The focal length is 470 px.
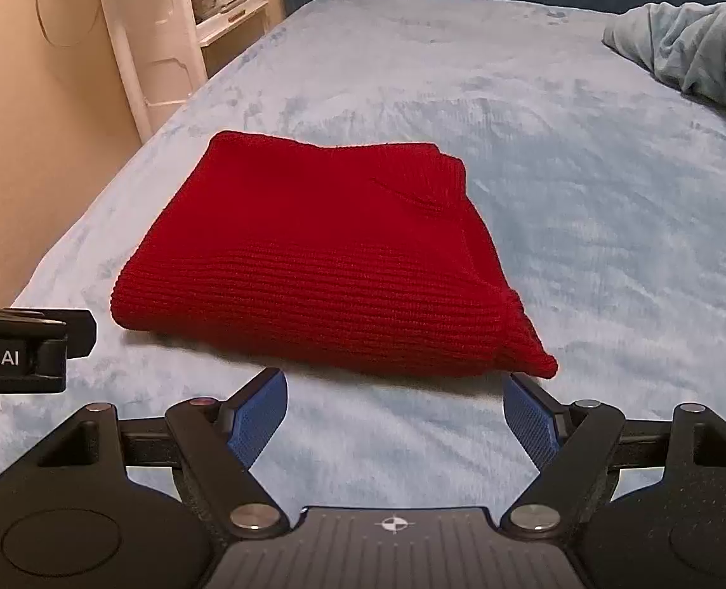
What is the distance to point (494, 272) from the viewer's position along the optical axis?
359 mm

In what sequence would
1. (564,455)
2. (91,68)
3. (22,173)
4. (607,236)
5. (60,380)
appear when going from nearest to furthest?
(564,455)
(60,380)
(607,236)
(22,173)
(91,68)

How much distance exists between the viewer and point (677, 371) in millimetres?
317

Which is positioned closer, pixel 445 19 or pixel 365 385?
pixel 365 385

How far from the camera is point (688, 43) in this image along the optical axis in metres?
0.639

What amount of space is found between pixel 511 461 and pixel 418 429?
66 mm

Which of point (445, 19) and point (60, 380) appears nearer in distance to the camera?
point (60, 380)

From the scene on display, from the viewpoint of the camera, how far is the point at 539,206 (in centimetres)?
47.8

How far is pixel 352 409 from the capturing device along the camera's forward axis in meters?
0.321

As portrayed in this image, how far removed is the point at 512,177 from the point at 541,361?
0.968 ft

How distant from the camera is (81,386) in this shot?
1.093 feet

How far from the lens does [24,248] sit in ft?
2.733

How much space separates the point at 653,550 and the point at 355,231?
0.309 meters

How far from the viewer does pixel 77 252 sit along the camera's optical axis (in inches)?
18.41

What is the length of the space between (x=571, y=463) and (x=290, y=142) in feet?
1.372

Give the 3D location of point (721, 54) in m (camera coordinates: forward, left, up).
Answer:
(0.565, -0.612, 0.409)

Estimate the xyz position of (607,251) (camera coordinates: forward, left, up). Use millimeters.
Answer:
(421, -239, 40)

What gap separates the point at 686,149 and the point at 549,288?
394 mm

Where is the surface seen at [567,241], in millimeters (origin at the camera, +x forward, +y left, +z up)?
(436, -201, 51)

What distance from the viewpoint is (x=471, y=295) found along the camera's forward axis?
0.977 feet

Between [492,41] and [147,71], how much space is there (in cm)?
86.1

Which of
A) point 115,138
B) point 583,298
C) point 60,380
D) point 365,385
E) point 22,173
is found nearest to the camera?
point 60,380
